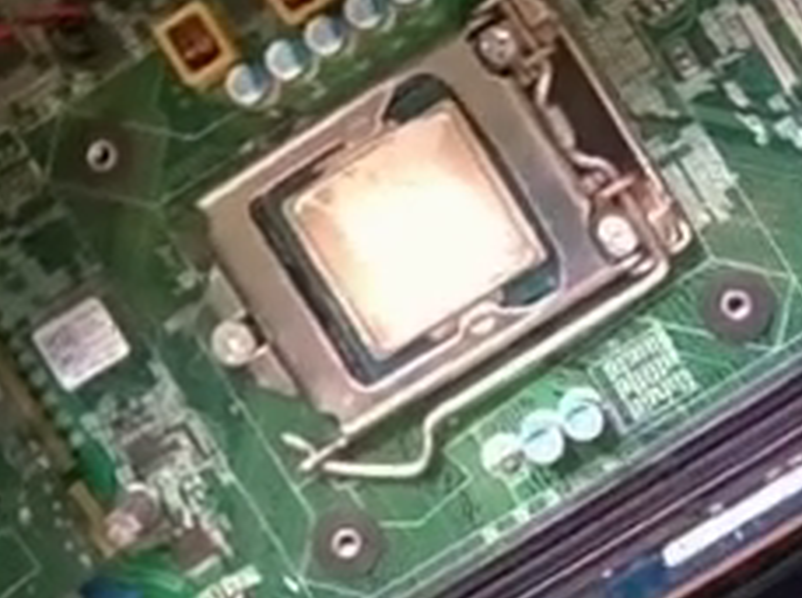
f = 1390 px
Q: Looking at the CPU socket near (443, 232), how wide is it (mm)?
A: 50mm wide.
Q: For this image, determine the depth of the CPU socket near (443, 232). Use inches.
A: Around 8.7in.
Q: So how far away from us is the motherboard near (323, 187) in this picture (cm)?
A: 22.1cm or so.
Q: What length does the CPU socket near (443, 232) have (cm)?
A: My estimate is 7.2cm.
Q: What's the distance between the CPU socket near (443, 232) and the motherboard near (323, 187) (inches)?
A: That's roughly 0.8in.
